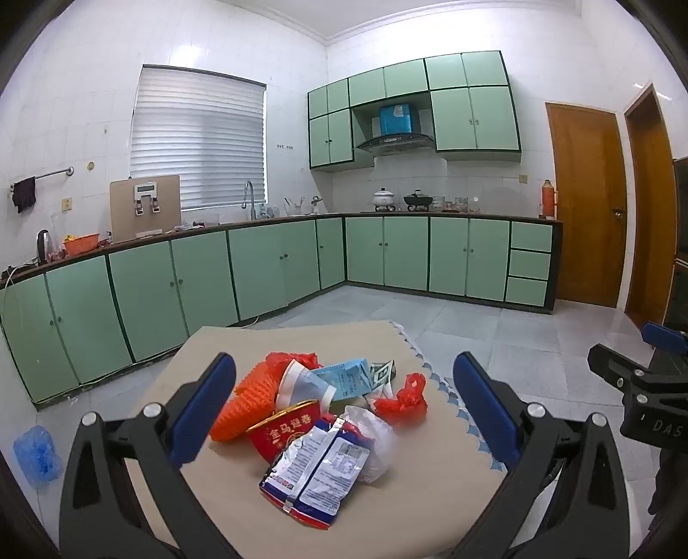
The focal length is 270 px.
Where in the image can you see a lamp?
Not in frame
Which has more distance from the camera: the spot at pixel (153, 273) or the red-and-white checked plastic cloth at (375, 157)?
Not visible
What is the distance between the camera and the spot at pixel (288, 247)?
219 cm
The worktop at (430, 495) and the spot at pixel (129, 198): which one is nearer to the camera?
The worktop at (430, 495)
